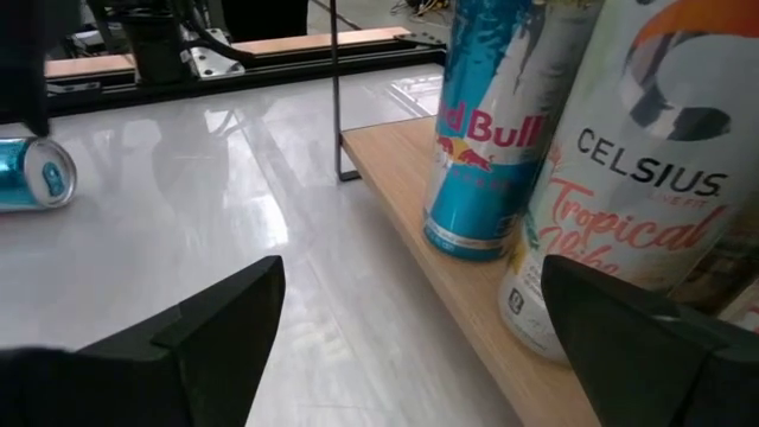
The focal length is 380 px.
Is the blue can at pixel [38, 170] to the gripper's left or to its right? left
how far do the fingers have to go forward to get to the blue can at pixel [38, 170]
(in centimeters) ~16.5 centimeters
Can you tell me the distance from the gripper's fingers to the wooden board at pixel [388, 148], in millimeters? ~193 millimeters
